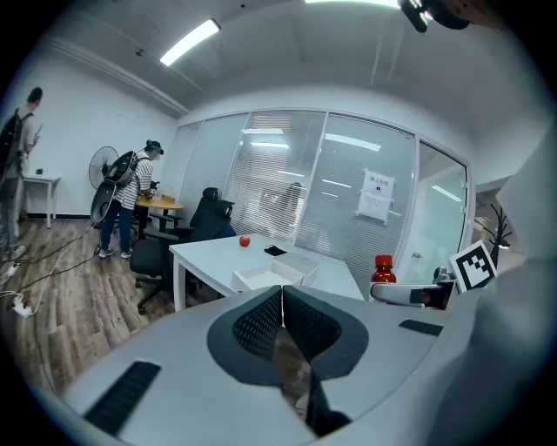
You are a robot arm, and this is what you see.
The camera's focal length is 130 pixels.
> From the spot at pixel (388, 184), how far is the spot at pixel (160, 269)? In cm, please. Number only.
208.6
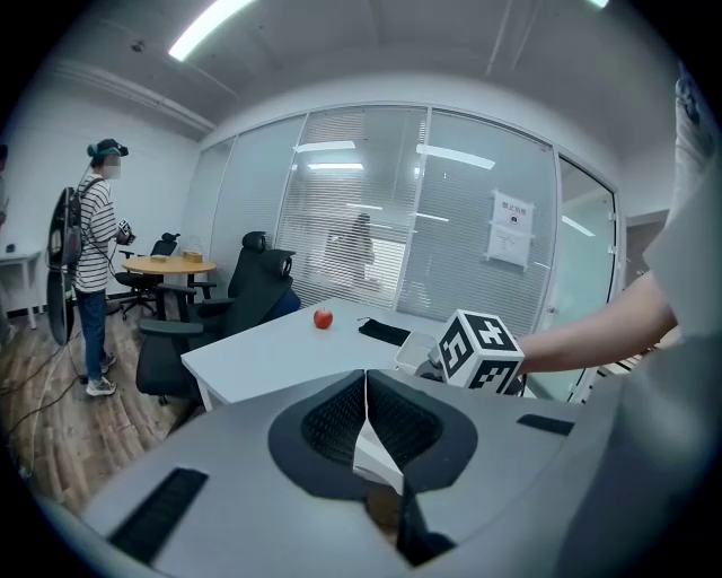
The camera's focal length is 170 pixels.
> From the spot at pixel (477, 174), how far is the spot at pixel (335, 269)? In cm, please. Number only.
121.0
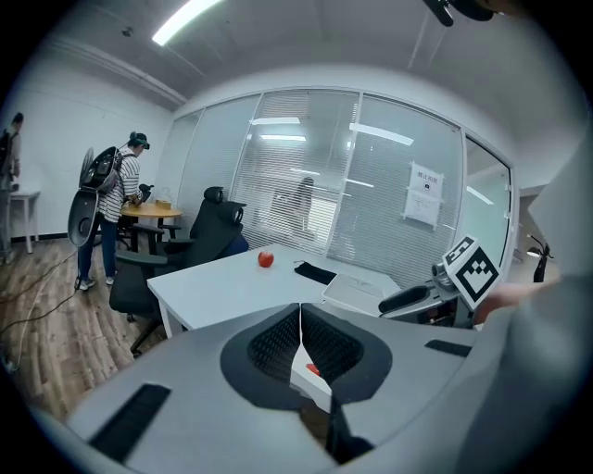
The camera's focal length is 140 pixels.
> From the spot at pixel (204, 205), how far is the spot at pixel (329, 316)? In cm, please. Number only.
162.2
